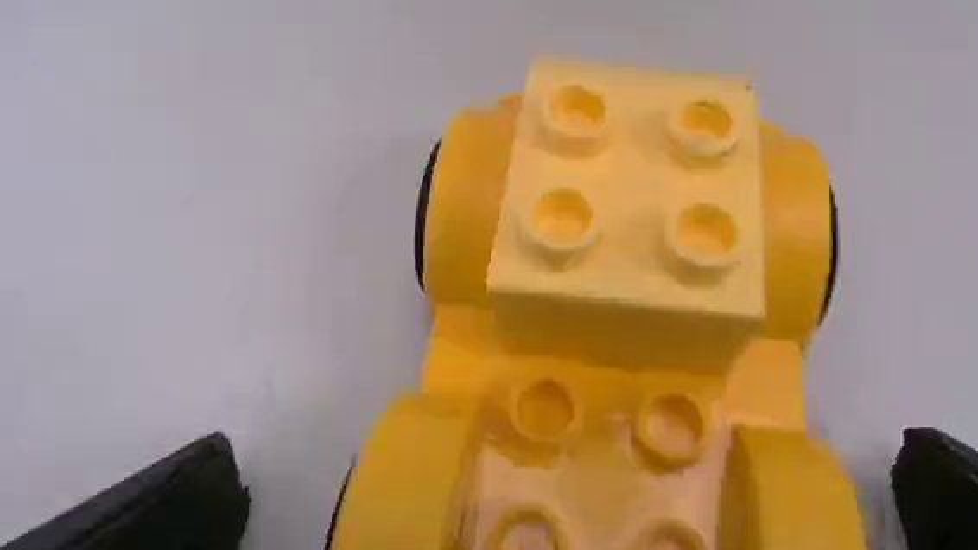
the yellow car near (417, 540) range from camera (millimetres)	67
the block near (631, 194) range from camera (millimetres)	83
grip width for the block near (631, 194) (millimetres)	31
